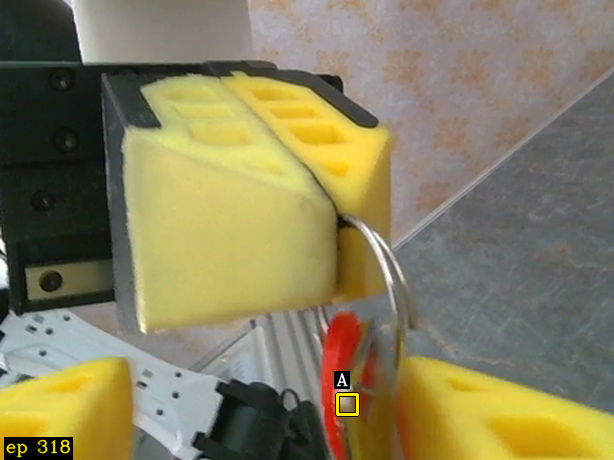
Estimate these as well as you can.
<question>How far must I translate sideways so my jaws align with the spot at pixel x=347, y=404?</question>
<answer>Right 1.1 centimetres</answer>
